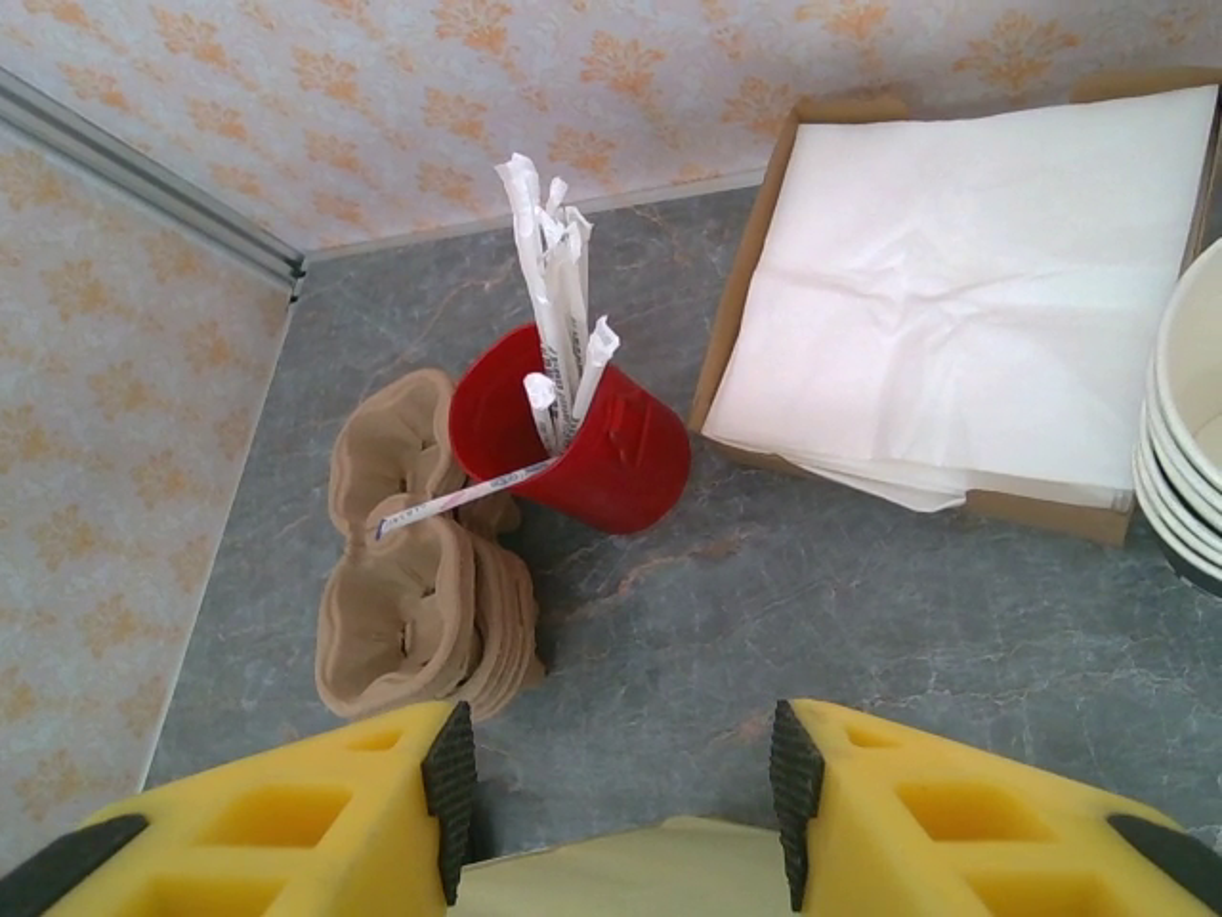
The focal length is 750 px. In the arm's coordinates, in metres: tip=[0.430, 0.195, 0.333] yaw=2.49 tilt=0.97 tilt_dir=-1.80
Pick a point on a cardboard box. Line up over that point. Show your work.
Cardboard box: at (1104, 526)
Going straight down, the gripper lands at: (972, 754)
Gap right in the picture ≈ 0.072 m
Gap up in the picture ≈ 0.089 m
Picture right, in the arm's axes = (cos(yaw), sin(yaw)) = (cos(2.49), sin(2.49)) = (-0.795, 0.606)
Picture up, in the arm's axes = (-sin(yaw), cos(yaw)) = (-0.606, -0.795)
Move = gap right × picture right + gap up × picture up = 0.072 × (-0.795, 0.606) + 0.089 × (-0.606, -0.795) = (-0.111, -0.027) m
New position = tip + move = (0.430, 0.195) + (-0.111, -0.027) = (0.319, 0.168) m
Distance to move = √((-0.111)² + (-0.027)²) = 0.114 m
Lined up before the move (within 0.02 m)? 0.114 ≥ 0.02, so no
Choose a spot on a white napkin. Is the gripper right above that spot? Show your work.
White napkin: at (965, 277)
Going straight down, the gripper lands at: (972, 754)
Gap right in the picture ≈ 0.041 m
Gap up in the picture ≈ 0.217 m
Picture right, in the arm's axes = (cos(yaw), sin(yaw)) = (cos(2.49), sin(2.49)) = (-0.795, 0.606)
Picture up, in the arm's axes = (-sin(yaw), cos(yaw)) = (-0.606, -0.795)
Move = gap right × picture right + gap up × picture up = 0.041 × (-0.795, 0.606) + 0.217 × (-0.606, -0.795) = (-0.164, -0.148) m
New position = tip + move = (0.430, 0.195) + (-0.164, -0.148) = (0.266, 0.047) m
Distance to move = √((-0.164)² + (-0.148)²) = 0.221 m
Lined up (within 0.02 m)? 0.221 ≥ 0.02, so no
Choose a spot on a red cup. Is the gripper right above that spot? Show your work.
Red cup: at (617, 478)
Going straight down, the gripper lands at: (972, 754)
Gap right in the picture ≈ -0.147 m
Gap up in the picture ≈ 0.141 m
Picture right, in the arm's axes = (cos(yaw), sin(yaw)) = (cos(2.49), sin(2.49)) = (-0.795, 0.606)
Picture up, in the arm's axes = (-sin(yaw), cos(yaw)) = (-0.606, -0.795)
Move = gap right × picture right + gap up × picture up = -0.147 × (-0.795, 0.606) + 0.141 × (-0.606, -0.795) = (0.031, -0.201) m
New position = tip + move = (0.430, 0.195) + (0.031, -0.201) = (0.461, -0.006) m
Distance to move = √(0.031² + (-0.201)²) = 0.203 m
Lined up (within 0.02 m)? 0.203 ≥ 0.02, so no
